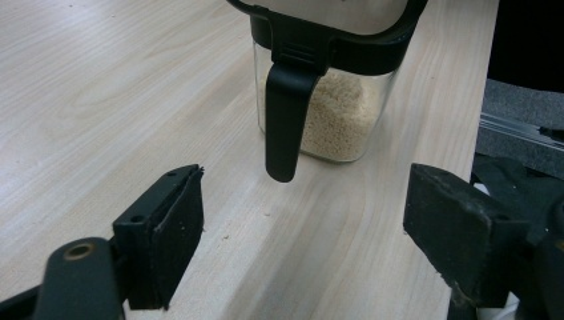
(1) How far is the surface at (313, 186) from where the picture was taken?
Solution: 16.8cm
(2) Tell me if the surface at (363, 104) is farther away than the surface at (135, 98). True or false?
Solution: False
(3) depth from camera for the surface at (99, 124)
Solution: 19.5cm
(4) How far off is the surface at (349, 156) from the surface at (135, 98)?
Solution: 16.0cm
